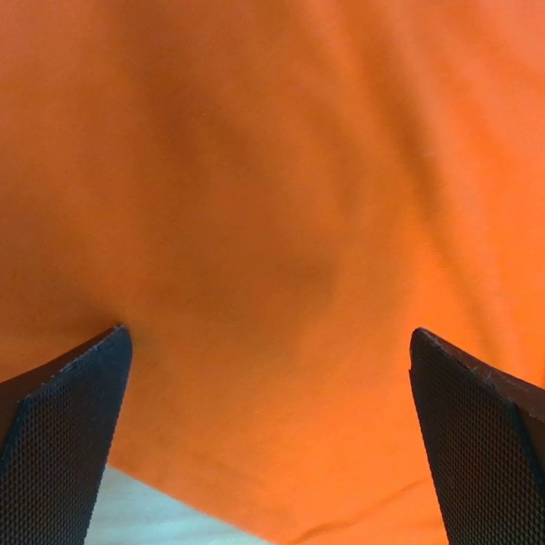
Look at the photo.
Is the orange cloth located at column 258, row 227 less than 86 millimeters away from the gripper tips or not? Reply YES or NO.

YES.

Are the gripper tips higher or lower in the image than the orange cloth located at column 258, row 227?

Lower.

